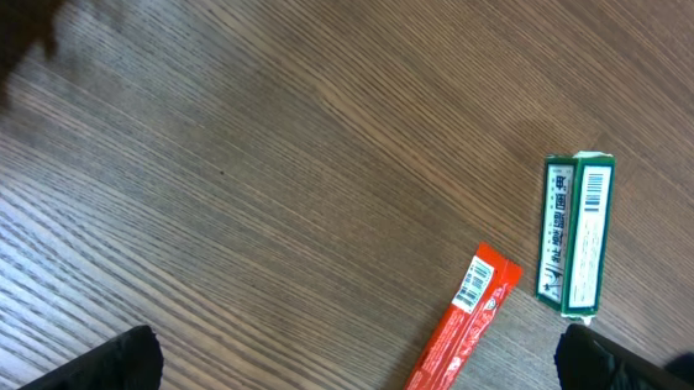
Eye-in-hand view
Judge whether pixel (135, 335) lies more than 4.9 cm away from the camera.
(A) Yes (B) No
A
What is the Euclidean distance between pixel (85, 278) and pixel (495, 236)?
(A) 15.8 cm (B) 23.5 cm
B
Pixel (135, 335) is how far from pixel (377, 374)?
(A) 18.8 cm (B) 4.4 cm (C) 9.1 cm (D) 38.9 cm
A
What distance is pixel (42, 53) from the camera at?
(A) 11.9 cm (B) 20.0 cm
B
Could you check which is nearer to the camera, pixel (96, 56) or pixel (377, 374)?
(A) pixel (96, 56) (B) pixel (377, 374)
A
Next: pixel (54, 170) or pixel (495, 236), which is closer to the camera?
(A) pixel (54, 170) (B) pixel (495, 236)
A
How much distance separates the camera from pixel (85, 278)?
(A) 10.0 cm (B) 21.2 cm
B
